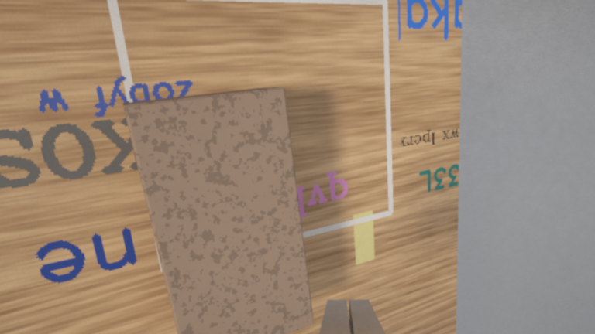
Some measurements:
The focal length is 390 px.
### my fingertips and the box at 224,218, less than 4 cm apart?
No

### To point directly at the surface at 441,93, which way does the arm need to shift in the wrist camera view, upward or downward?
Up

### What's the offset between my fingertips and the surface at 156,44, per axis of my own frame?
8 cm left, 10 cm up, 5 cm forward

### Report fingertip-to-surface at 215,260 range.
6 cm

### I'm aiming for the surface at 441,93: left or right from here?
Right

